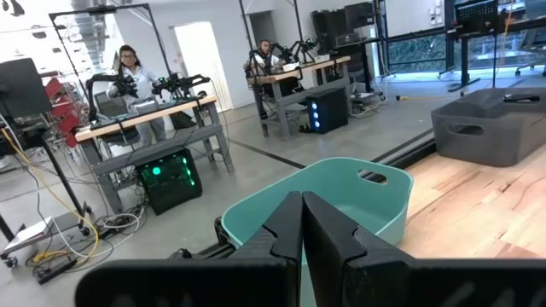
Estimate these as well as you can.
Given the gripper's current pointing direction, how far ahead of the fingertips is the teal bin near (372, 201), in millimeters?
~242 millimeters.

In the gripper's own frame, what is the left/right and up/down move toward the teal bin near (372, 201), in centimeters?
12.3 centimeters right and 13.4 centimeters down.

